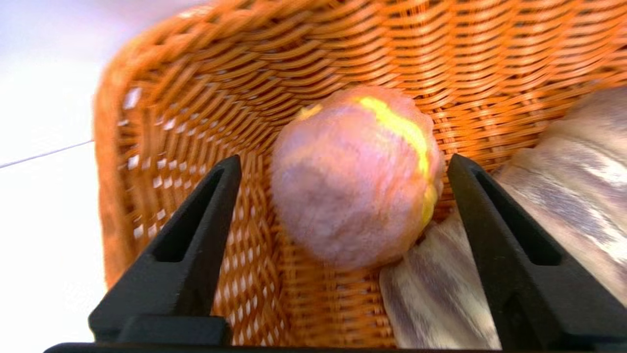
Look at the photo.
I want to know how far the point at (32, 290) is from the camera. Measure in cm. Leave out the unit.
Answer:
23.5
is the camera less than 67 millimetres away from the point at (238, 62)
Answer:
Nope
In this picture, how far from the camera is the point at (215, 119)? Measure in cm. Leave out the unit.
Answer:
15.9
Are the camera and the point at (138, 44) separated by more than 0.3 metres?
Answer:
Nope
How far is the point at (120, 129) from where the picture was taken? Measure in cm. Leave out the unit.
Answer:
12.5
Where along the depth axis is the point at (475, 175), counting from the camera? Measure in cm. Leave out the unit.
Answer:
11.1
